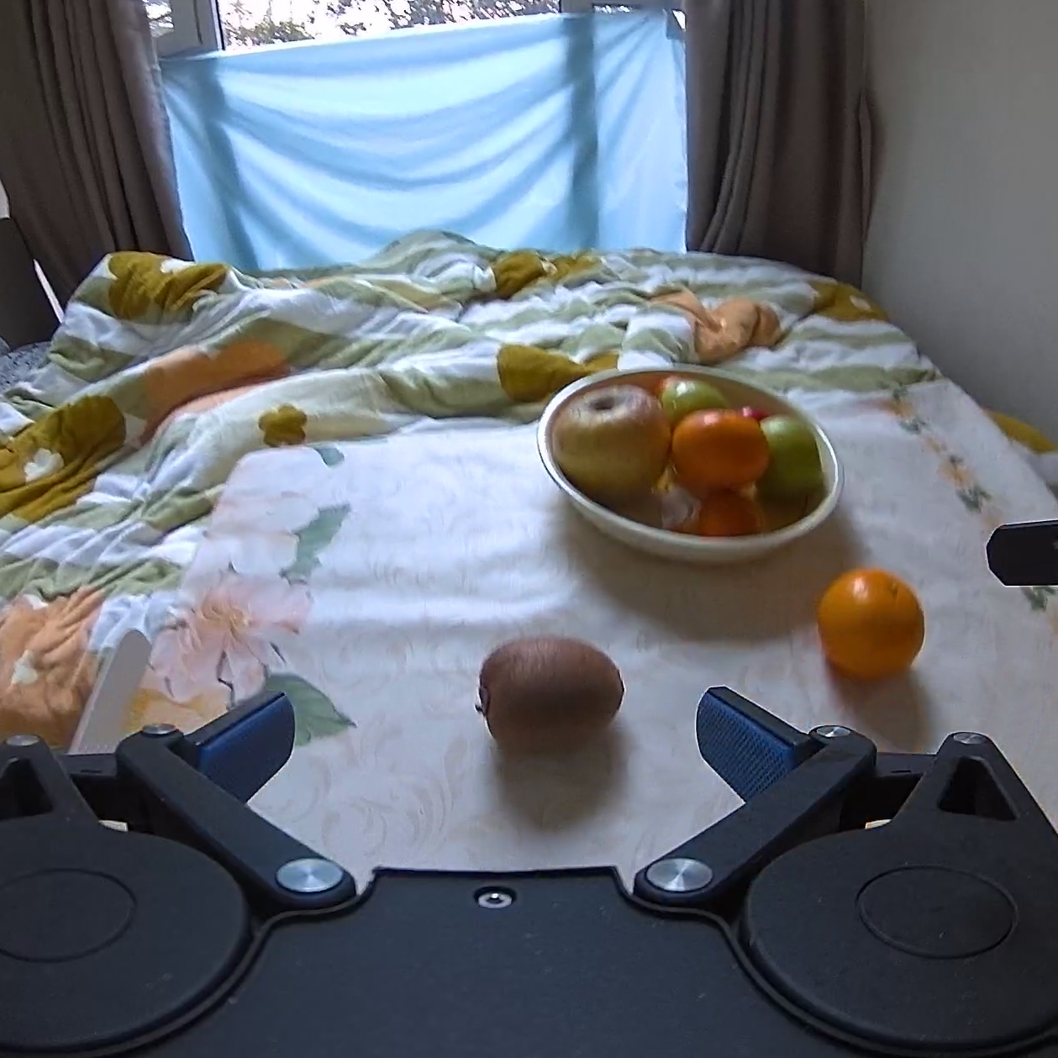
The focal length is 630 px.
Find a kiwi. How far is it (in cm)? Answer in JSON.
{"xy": [548, 692], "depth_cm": 25.0}
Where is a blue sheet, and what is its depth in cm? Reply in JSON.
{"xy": [544, 130], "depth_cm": 125.9}
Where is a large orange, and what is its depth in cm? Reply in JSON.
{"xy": [871, 619], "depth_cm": 25.5}
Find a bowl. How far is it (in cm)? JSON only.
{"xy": [665, 544], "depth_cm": 31.2}
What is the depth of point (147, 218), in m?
1.16
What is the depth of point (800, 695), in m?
0.27
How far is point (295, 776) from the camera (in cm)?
26.4
